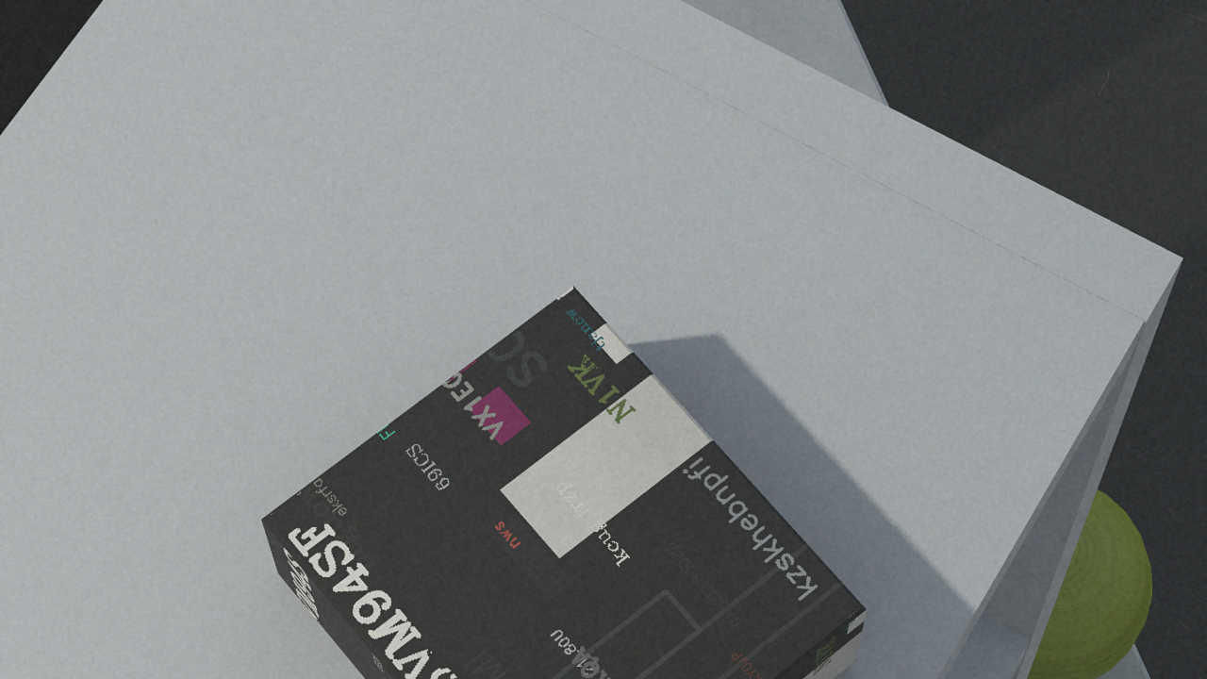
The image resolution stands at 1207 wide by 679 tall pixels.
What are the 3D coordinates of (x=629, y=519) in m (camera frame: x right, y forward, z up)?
(0.005, 0.604, -0.035)

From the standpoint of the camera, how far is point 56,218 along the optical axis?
26.31 inches

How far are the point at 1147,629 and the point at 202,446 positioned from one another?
1151mm

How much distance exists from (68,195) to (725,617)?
0.179 m

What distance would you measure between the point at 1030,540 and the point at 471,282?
0.198 metres

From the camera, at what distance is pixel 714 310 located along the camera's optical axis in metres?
0.658

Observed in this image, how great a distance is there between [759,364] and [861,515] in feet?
0.129

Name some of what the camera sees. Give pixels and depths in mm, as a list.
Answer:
- box (557, 532): 603 mm

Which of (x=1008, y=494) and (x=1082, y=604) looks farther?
(x=1082, y=604)

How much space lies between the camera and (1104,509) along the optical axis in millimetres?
1043

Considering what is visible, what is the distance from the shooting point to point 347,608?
1.959 feet

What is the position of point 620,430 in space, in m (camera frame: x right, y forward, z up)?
(0.003, 0.611, -0.018)

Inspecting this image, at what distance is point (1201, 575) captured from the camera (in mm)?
1735

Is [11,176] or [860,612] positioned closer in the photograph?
[860,612]

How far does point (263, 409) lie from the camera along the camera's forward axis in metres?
0.650

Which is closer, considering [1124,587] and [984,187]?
[984,187]

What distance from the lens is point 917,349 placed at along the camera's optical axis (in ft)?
2.145

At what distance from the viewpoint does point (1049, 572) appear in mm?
801
